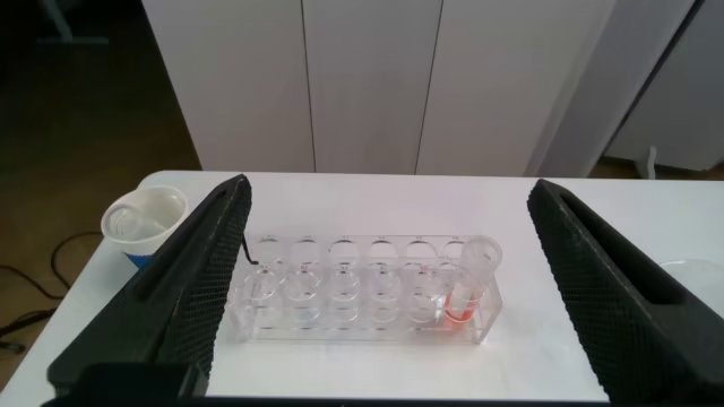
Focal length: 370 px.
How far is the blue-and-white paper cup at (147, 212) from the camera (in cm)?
35.1
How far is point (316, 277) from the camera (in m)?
0.332
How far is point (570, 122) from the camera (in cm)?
118.0
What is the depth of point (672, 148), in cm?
151.1
